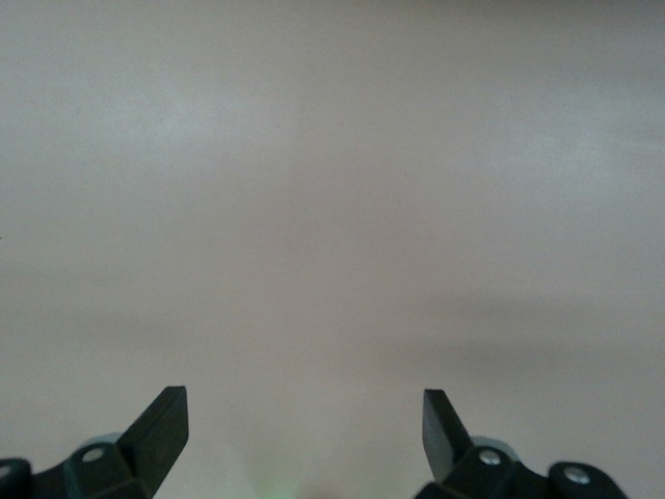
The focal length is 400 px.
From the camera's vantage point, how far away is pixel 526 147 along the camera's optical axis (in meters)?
0.580

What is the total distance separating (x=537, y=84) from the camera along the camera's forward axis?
567 millimetres

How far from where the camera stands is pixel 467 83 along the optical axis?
1.867ft

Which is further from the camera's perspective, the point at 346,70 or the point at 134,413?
the point at 134,413

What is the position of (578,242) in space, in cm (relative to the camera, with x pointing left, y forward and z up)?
(-36.4, 59.8, 1.3)

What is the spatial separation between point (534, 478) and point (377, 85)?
0.554 meters

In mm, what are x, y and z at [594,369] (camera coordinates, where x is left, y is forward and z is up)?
(-407, 625, -186)

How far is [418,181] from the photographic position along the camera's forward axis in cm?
59.0

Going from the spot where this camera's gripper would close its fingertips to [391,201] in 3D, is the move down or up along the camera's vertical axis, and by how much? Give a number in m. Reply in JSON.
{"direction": "up", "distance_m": 0.134}

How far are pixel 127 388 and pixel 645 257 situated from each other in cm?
83.2

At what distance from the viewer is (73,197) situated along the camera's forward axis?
23.72 inches

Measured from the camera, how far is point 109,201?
1.976 feet

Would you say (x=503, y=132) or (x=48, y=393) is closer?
(x=503, y=132)

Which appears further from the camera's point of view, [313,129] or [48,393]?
[48,393]

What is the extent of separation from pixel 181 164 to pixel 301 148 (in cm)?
18.0

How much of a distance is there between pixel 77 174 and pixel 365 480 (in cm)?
66.3

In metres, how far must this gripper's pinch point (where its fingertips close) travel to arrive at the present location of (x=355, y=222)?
0.450

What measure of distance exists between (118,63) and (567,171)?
2.196ft

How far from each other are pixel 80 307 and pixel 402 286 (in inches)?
19.86

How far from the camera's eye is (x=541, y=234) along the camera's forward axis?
1.959 feet

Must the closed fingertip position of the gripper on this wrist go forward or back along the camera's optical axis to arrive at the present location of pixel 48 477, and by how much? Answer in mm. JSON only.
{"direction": "back", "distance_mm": 62}

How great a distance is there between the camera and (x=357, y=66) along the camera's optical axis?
1.865ft

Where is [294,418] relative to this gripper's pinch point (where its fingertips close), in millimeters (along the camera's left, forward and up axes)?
(55, 483, -210)

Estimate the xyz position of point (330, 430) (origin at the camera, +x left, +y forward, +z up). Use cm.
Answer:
(0.7, 64.9, -29.1)

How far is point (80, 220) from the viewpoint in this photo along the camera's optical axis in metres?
0.607
